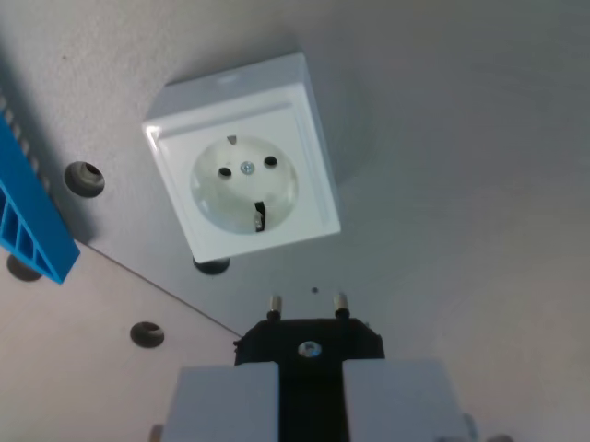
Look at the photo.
Input: Would the point at <552, 370> be more than 40 cm from the camera in this shot? (yes/no)
Output: no
Input: If I'm looking through this camera, how far away is the point at <525, 347>? Use a full sentence.
Output: The point at <525, 347> has a depth from the camera of 30.5 cm.
Input: Which one is farther, camera-wise: the point at <137, 87> or the point at <196, 116>? Use a full sentence.
Output: Comparing how far the point at <137, 87> and the point at <196, 116> are from the camera, the farther is the point at <137, 87>.
